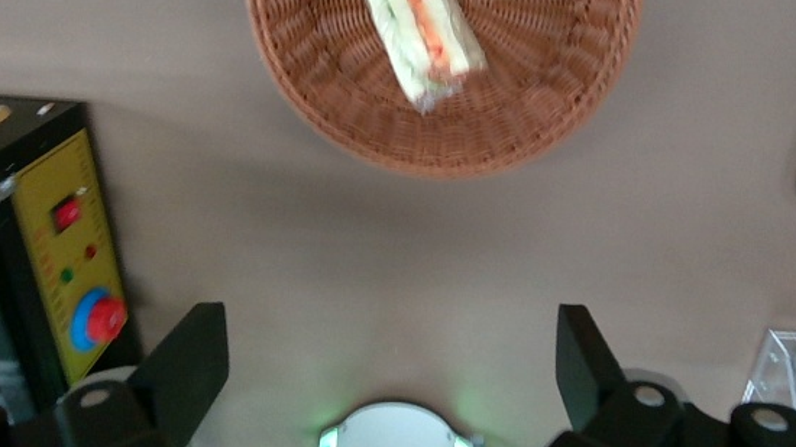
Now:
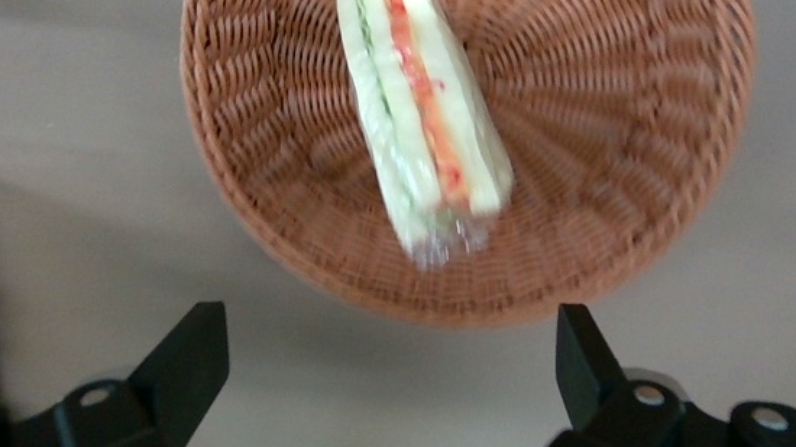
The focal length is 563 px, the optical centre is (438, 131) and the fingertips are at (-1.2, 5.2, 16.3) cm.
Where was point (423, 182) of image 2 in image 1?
[419, 55]
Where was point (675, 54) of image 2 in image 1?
out of view
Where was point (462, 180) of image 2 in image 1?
[444, 52]
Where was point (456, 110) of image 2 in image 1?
[437, 9]
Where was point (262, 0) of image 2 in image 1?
out of view
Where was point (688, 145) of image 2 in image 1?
[607, 29]
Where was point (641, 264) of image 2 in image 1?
[581, 116]
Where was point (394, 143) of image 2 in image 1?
[398, 35]
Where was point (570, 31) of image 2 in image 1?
out of view
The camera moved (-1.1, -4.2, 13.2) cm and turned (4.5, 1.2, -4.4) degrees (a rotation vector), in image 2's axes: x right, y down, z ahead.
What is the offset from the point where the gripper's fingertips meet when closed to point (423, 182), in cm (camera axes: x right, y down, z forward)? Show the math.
In image 1: (419, 55)
Lens distortion: small
Corrected for the turn = (419, 55) rotated by (-4.5, -1.2, 4.4) degrees = (412, 98)
Disparity in y = 98 - 182 = -84 px
Pixels from centre = 98 - 131 = -33 px
Depth = (focal length * move down - pixels from centre * move ahead) / disparity = (563 * (-4.2) - (-33) * 13.2) / (-84) = (-2364.6 - (-435.6)) / (-84) = -1929 / (-84) = 23.0 cm
Right of the camera = (x - centre x) * depth / focal length = (423 - 438) * 23.0 / 563 = -0.6 cm
Down from the camera = (y - centre y) * depth / focal length = (182 - 131) * 23.0 / 563 = 2.1 cm
From the fingertips = (right, down, depth) - fingertips = (-0.6, 2.1, 23.0) - (-1.2, 5.2, 16.3) = (0.6, -3.1, 6.7) cm
Would the fingertips close on that exact spot? no
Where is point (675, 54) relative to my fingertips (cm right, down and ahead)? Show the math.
In image 1: out of view, so can't triangulate
Depth: about 30.6 cm
Right of the camera = (x - centre x) * depth / focal length = (675 - 438) * 30.6 / 563 = 12.9 cm
Down from the camera = (y - centre y) * depth / focal length = (54 - 131) * 30.6 / 563 = -4.2 cm
From the fingertips = (right, down, depth) - fingertips = (12.9, -4.2, 30.6) - (-1.2, 5.2, 16.3) = (14.1, -9.4, 14.3) cm
Would the fingertips close on that exact spot? no
